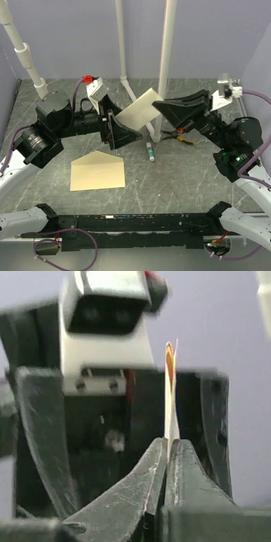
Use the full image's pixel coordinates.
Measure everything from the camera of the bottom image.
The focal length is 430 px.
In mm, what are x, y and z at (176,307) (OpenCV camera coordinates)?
(76, -183, 790)

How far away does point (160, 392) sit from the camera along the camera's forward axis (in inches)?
10.58

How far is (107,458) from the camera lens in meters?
0.265

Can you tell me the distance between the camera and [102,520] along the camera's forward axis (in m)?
0.081

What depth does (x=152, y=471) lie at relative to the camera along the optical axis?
11.1 centimetres

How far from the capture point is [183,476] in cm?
10.5

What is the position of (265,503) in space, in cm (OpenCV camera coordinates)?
(28.6, 21.2, 92.3)

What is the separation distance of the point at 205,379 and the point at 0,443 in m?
0.206

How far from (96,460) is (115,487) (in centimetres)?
16.5

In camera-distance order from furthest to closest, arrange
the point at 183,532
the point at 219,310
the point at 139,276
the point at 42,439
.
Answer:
the point at 219,310, the point at 139,276, the point at 42,439, the point at 183,532

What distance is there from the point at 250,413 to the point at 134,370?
64.3 cm

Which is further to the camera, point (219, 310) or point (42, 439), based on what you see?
point (219, 310)

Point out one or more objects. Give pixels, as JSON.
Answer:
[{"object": "letter", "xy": [169, 392]}]

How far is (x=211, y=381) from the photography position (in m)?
0.266

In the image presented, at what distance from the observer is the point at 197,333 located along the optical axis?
31.69 inches

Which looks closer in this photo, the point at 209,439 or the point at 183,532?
the point at 183,532

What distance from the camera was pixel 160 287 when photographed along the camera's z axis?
248 mm

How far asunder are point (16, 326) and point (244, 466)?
68.4cm
